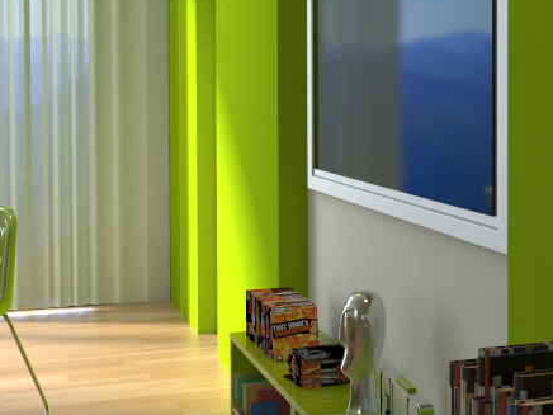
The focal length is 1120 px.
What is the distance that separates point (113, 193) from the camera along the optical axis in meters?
6.07

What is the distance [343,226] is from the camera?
3455 mm

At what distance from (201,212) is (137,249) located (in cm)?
84

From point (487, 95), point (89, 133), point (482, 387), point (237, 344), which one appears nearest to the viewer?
point (482, 387)

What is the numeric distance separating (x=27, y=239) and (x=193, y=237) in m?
0.98

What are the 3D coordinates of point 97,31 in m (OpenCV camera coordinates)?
(-0.92, -0.92, 5.93)

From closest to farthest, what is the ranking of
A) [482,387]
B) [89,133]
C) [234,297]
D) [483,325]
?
[482,387] → [483,325] → [234,297] → [89,133]

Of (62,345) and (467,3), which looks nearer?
(467,3)

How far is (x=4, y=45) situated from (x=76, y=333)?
1.51 m

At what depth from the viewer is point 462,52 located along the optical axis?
2418mm

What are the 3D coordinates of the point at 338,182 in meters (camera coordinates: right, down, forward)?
(0.18, -0.08, 3.40)

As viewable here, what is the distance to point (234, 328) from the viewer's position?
4.62 metres

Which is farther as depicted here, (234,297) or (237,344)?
(234,297)

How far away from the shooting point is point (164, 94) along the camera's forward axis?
6.19 m

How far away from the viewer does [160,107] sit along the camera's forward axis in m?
6.19

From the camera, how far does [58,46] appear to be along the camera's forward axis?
589 centimetres

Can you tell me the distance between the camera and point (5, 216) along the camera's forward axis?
13.3 ft

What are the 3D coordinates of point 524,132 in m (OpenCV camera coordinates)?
(0.44, -0.13, 1.98)

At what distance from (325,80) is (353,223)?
18.2 inches

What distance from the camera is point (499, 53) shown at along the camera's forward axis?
2.23 m

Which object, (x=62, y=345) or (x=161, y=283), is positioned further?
(x=161, y=283)

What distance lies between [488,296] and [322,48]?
4.30 feet

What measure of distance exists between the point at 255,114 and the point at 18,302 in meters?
2.37
